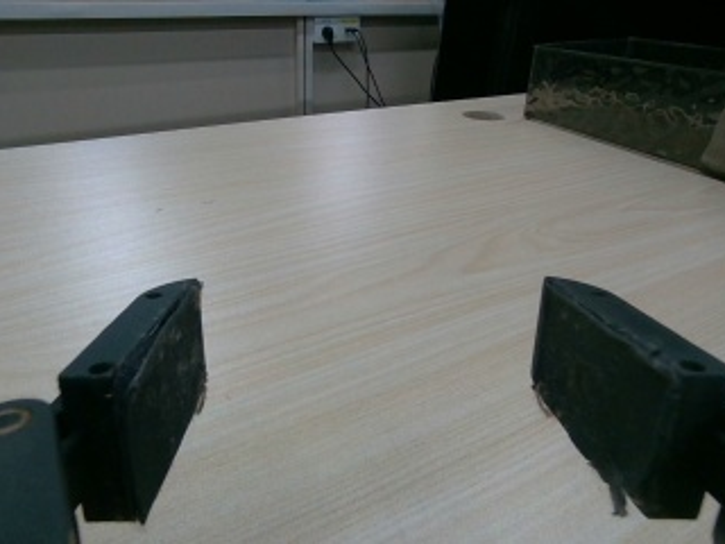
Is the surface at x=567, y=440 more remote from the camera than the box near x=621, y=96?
Nope
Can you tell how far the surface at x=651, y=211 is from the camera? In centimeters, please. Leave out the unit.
36.2
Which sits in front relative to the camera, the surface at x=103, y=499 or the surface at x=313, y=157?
surface at x=103, y=499
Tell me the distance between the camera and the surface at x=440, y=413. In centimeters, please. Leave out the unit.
18.1
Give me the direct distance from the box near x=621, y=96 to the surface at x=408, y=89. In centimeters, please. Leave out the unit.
150.0
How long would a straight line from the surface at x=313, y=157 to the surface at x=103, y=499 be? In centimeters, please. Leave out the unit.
37.5
